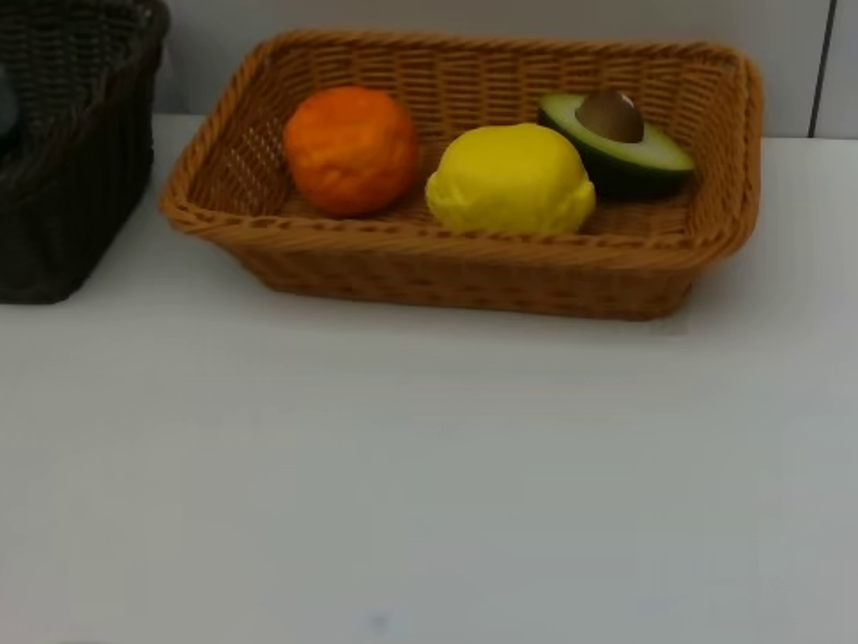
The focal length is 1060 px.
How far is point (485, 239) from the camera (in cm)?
49.8
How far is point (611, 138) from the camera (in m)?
0.587
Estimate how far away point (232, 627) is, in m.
0.438
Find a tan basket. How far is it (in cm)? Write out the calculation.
Location: (471, 276)
Edge pixels: (173, 164), (762, 184)
Size in the image = √((762 − 173)² + (184 − 164)²) = 589 px
Actual size ≈ 29.8 cm
Depth = focal length × actual size / size in the image = 1060 × 29.8 / 589 = 53.6 cm
